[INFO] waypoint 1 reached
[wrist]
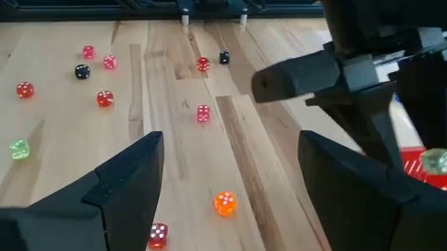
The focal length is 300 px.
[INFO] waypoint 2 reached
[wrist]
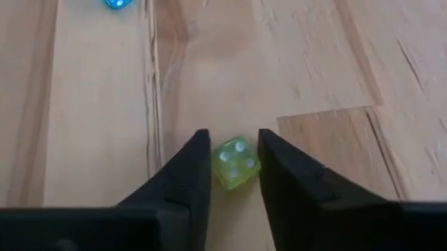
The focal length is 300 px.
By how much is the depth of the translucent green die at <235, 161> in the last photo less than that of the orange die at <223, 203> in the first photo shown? 0.16 metres
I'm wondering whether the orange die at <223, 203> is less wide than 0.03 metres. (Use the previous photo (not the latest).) Yes
